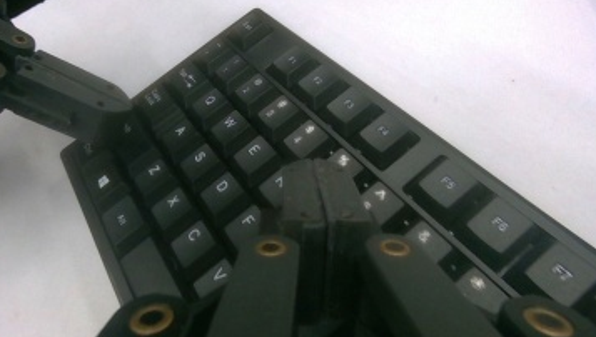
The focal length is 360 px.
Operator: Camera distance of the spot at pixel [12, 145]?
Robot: ~0.204m
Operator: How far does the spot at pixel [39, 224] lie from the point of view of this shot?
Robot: ~0.172m
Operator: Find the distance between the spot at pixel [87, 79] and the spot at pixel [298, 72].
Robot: ~0.092m
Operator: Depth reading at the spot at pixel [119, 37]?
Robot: ~0.237m
